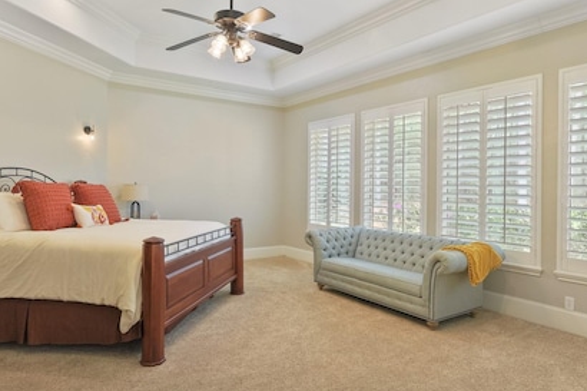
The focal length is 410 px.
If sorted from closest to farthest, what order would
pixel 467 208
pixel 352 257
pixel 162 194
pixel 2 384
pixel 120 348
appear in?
pixel 2 384, pixel 120 348, pixel 467 208, pixel 352 257, pixel 162 194

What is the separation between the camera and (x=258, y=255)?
729 cm

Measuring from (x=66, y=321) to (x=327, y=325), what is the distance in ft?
7.32

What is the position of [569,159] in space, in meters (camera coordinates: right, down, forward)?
(2.54, -0.33, 3.62)

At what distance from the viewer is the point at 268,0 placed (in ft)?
14.7

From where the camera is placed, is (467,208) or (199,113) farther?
(199,113)

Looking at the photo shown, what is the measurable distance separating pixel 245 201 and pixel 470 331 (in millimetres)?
4429

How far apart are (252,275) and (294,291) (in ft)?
3.33

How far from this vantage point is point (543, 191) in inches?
151

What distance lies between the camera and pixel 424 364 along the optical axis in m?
3.08

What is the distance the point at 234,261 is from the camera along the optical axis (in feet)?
16.4

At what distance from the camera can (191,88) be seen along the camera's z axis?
21.5 feet

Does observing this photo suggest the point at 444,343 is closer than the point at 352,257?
Yes

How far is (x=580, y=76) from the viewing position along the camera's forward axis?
355 centimetres

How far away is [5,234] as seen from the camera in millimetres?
3556

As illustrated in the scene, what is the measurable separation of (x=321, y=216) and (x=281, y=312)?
2.65 meters

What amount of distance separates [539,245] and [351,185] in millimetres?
2786

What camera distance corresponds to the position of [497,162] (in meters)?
4.16

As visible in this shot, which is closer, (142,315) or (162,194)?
(142,315)

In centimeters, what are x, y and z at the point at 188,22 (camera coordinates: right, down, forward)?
(-130, -217, 509)

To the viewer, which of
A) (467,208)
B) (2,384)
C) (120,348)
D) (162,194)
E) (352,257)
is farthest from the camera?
(162,194)

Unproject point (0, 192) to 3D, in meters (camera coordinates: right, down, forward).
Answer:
(-2.82, -0.03, 4.04)

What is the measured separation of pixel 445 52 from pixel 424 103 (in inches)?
25.1
